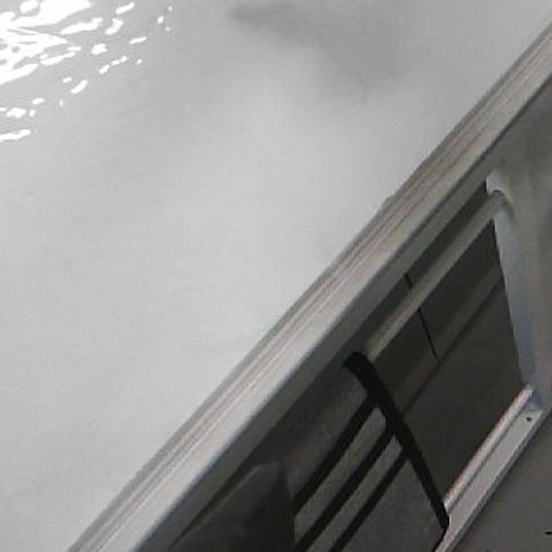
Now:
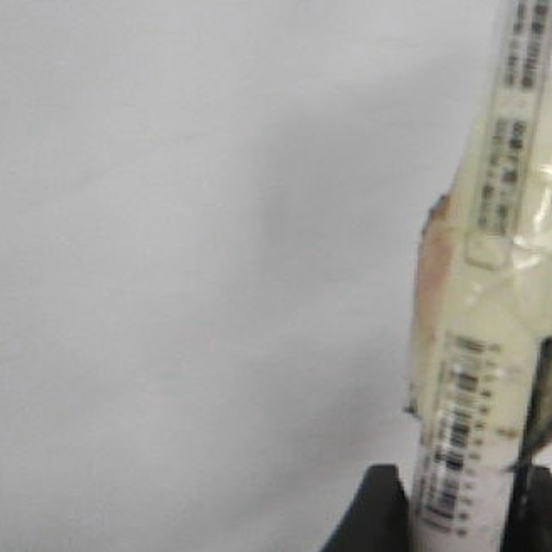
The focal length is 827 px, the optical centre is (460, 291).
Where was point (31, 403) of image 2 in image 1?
out of view
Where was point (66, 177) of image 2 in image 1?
out of view
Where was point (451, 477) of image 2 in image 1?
out of view
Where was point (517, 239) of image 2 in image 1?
out of view
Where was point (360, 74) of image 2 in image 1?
out of view
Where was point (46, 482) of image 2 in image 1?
out of view
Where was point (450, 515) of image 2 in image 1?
out of view
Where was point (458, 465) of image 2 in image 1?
out of view
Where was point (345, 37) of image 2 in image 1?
out of view
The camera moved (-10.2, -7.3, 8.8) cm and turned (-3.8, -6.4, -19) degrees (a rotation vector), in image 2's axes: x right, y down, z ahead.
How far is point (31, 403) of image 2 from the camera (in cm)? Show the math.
In image 1: out of view, so can't triangulate
Depth by eye ≈ 16.0 cm
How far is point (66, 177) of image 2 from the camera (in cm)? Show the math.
In image 1: out of view, so can't triangulate
Depth by eye ≈ 15.2 cm
